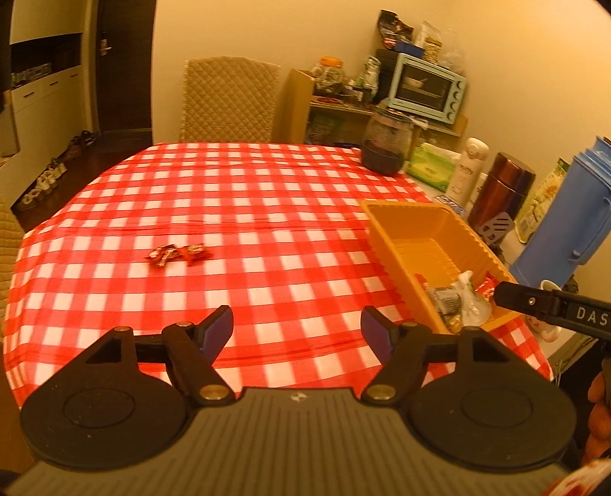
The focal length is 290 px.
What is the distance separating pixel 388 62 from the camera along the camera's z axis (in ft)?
3.828

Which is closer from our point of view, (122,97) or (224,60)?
(224,60)

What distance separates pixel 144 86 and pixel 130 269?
9.583 feet

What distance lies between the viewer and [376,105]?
4.190ft

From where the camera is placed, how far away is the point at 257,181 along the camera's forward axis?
1.913 feet

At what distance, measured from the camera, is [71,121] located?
1972 millimetres

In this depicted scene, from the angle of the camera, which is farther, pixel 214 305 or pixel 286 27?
pixel 286 27

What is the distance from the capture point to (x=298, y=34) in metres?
1.182

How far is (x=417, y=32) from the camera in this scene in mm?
1218

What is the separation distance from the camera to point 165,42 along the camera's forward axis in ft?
3.474

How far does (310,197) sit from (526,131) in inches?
43.63

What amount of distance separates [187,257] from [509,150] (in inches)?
54.32

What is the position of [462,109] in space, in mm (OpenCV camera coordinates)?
(920, -730, 1271)

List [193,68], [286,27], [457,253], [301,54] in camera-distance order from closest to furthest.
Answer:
1. [457,253]
2. [193,68]
3. [286,27]
4. [301,54]

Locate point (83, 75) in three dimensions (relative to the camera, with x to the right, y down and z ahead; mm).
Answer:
(-2204, -1704, 1932)

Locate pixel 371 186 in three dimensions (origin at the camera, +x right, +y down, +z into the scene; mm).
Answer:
(175, -129, 652)

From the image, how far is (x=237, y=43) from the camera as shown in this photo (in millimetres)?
1156

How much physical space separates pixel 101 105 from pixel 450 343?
3.526 meters

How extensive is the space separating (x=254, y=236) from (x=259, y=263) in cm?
5.8

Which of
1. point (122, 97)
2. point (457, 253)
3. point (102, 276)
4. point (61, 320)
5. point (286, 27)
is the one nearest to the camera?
point (61, 320)

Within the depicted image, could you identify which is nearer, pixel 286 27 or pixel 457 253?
pixel 457 253

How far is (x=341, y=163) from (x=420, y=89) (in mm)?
911

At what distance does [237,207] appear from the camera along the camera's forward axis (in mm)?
497
